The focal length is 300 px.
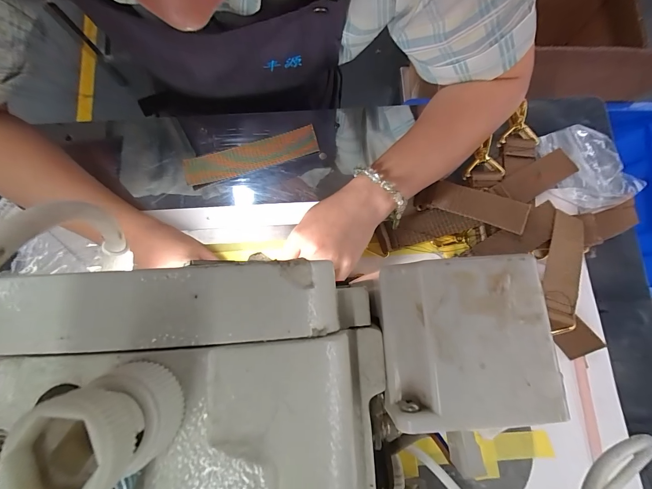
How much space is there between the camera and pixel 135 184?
45.9 centimetres

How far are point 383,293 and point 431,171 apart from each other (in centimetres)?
24.7

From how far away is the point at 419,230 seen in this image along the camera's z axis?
1.079 feet

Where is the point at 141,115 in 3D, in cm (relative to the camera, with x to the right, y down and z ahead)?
(-28.6, -20.1, 46.6)

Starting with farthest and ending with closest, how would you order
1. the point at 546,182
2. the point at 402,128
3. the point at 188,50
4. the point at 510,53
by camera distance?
the point at 402,128 > the point at 546,182 > the point at 510,53 > the point at 188,50

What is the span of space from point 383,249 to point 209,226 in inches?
7.83

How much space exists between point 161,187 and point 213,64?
27.7 cm

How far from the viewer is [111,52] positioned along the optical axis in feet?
4.239

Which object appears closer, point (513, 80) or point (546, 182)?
point (513, 80)

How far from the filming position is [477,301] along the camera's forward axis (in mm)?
81

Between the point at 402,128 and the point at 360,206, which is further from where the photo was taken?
the point at 402,128

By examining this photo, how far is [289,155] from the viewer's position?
0.360 m

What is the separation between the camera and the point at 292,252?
0.943ft

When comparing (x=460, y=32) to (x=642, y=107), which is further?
(x=642, y=107)

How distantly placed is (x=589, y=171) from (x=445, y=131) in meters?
0.200

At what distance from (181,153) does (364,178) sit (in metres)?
0.351

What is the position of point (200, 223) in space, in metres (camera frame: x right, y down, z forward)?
(-0.141, -0.023, 0.336)

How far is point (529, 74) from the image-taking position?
0.301 metres

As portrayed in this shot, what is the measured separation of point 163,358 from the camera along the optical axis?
67 millimetres

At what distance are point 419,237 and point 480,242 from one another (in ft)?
0.225

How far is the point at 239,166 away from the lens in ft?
1.168

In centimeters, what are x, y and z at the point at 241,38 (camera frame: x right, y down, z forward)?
(-7.1, -17.4, 25.3)

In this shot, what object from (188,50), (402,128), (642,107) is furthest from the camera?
(642,107)
